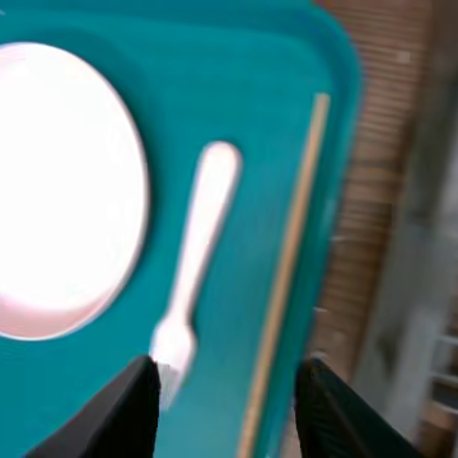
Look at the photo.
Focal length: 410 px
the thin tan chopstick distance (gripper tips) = 139 mm.
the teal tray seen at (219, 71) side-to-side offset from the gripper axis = Left 5 mm.
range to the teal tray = 238 mm.
